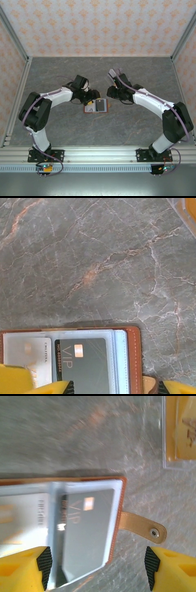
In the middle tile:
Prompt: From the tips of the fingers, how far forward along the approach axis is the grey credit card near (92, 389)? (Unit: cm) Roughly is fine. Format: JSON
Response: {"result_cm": 8}

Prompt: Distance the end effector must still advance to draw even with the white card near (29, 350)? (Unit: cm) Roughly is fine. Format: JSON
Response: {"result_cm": 12}

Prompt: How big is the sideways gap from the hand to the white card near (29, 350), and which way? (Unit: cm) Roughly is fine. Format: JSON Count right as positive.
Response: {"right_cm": -8}

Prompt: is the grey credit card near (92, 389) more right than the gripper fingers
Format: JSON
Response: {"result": false}

